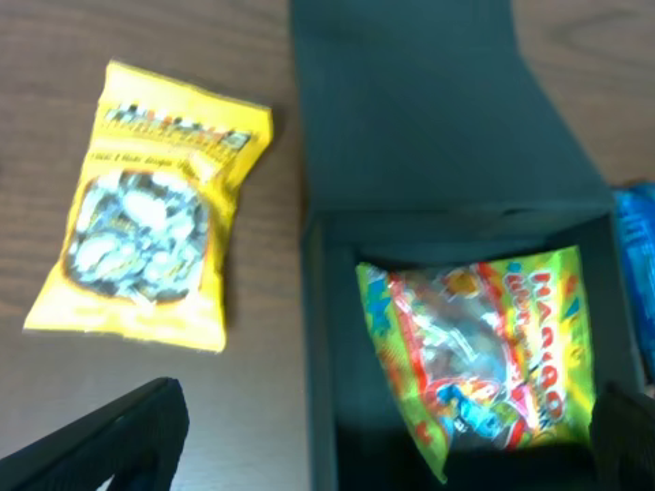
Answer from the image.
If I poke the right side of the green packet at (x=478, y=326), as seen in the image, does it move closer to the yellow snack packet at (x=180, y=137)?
yes

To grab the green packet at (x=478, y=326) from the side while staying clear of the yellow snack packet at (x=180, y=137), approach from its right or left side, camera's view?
right

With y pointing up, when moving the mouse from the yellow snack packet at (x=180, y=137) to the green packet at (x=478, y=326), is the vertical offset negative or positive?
negative

